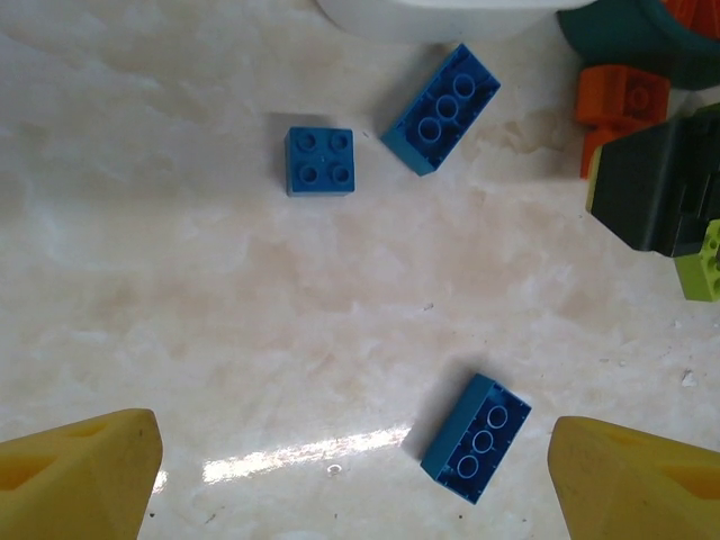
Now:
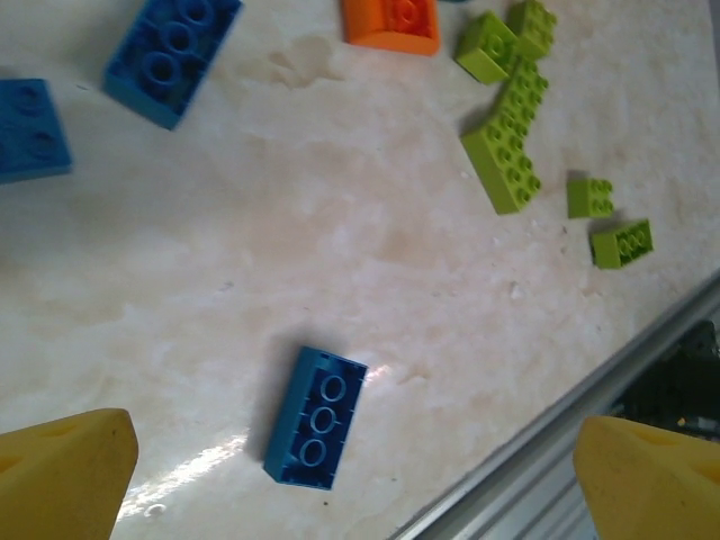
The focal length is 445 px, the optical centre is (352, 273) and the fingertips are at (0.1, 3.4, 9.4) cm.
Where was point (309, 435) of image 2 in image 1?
[468, 451]
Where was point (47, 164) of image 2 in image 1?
[339, 189]
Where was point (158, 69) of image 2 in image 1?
[426, 129]
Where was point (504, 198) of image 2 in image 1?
[698, 285]
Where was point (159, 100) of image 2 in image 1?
[422, 153]
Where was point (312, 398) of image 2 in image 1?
[477, 420]
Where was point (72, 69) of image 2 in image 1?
[364, 121]
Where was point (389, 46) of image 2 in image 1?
[613, 125]
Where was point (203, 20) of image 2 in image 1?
[468, 96]
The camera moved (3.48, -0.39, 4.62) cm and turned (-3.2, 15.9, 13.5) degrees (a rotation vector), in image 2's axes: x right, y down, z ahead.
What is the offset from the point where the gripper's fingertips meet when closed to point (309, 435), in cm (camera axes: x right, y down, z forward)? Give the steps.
In image 1: (468, 451)
Lens distortion: small
With the camera's turn undone = (468, 451) rotated by (3.2, -15.9, -13.5) degrees = (375, 400)
Shift in x = 375 − 309 = 66 px
Pixels from centre = 375 − 352 = 23 px
Depth = (focal length × move right − pixels from centre × move ahead) / shift = (445 × 3.48 − 23 × 4.62) / 66 = (1548.6 − 106.26) / 66 = 1442.34 / 66 = 21.9 cm
Right of the camera = (x − centre x) × depth / focal length = (309 − 352) × 21.9 / 445 = -2.1 cm
Down from the camera = (y − centre y) × depth / focal length = (435 − 273) × 21.9 / 445 = 8.0 cm
Offset = (right, down, depth) − fingertips = (-2.1, 8.0, 21.9) − (0.1, 3.4, 9.4) = (-2.2, 4.6, 12.5) cm
Between the fingers? no
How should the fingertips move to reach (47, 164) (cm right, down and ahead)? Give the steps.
In image 1: (339, 189)
Lens distortion: small
With the camera's turn undone = (339, 189) rotated by (3.2, -15.9, -13.5) degrees = (187, 179)
Shift in x = 187 − 47 = 140 px
Pixels from centre = 187 − 352 = -165 px
Depth = (focal length × move right − pixels from centre × move ahead) / shift = (445 × 3.48 − (-165) × 4.62) / 140 = (1548.6 − (-762.3)) / 140 = 2310.9 / 140 = 16.5 cm
Right of the camera ≈ -11.5 cm
Down from the camera ≈ -4.1 cm
Offset = (right, down, depth) − fingertips = (-11.5, -4.1, 16.5) − (0.1, 3.4, 9.4) = (-11.6, -7.5, 7.1) cm
Between the fingers? no
